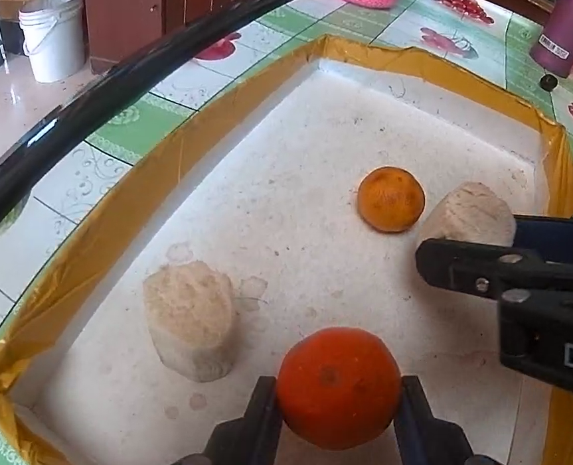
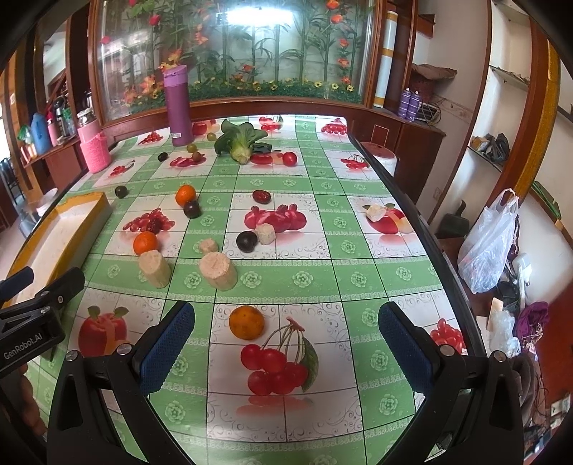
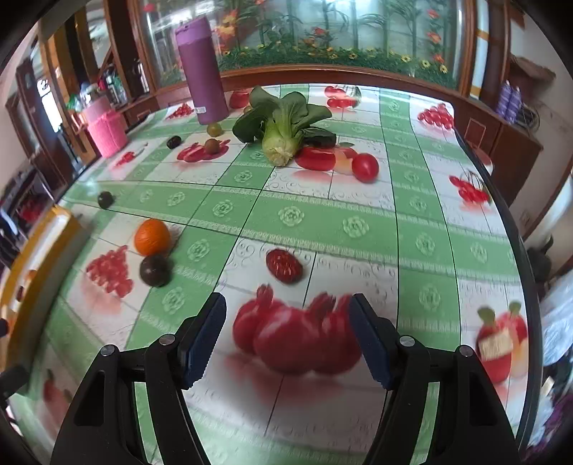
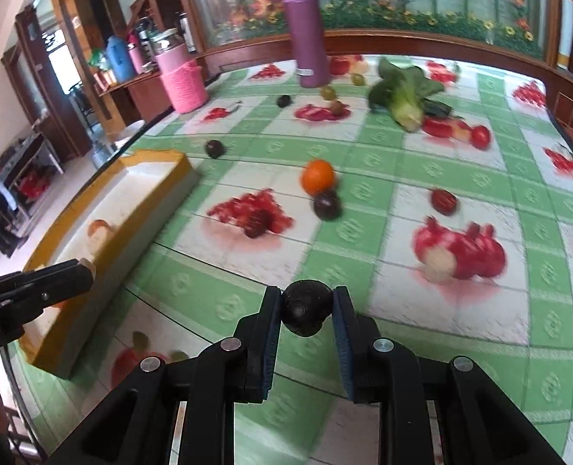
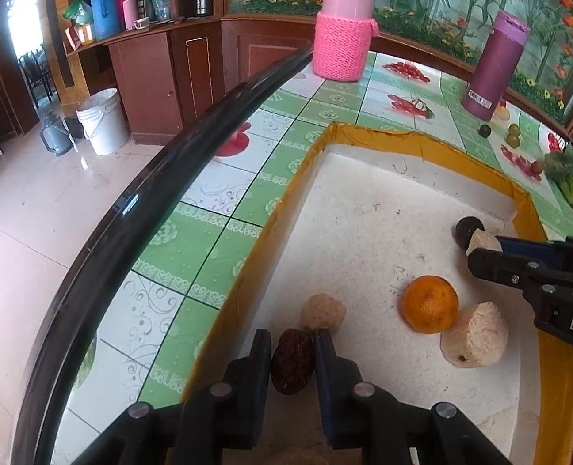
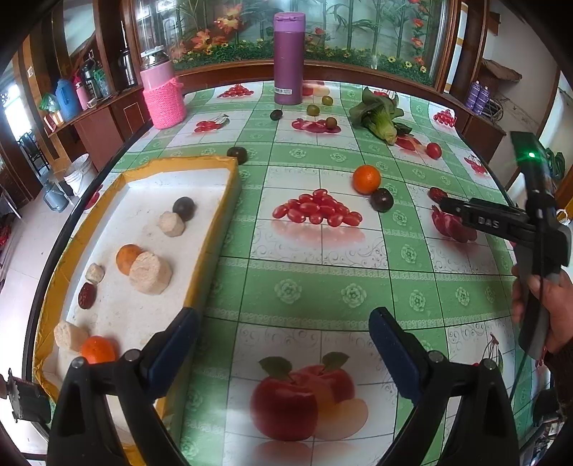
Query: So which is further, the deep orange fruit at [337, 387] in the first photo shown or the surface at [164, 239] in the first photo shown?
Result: the surface at [164, 239] in the first photo shown
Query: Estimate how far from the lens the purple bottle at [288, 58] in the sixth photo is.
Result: about 313 millimetres
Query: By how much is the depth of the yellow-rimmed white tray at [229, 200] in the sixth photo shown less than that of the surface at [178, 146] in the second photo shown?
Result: 299 millimetres
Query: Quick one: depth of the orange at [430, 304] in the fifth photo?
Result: about 118 millimetres
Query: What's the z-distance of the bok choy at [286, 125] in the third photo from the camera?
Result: about 233 millimetres
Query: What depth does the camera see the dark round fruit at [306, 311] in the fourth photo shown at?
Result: about 112 millimetres
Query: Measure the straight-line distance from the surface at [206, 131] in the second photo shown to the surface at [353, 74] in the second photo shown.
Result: about 1108 millimetres
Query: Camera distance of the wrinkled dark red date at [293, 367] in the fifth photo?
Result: about 105 millimetres
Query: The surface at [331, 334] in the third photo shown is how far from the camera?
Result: about 132 millimetres
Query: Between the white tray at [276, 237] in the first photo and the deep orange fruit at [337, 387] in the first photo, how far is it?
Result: about 99 millimetres
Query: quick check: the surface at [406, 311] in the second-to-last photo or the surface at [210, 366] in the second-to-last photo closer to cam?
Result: the surface at [210, 366] in the second-to-last photo
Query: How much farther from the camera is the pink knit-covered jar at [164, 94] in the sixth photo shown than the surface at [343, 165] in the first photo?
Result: 74 millimetres
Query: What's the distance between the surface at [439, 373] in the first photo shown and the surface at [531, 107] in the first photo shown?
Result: about 196 millimetres
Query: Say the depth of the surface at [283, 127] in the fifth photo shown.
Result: about 246 millimetres
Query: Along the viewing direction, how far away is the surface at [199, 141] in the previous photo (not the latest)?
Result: about 214 millimetres
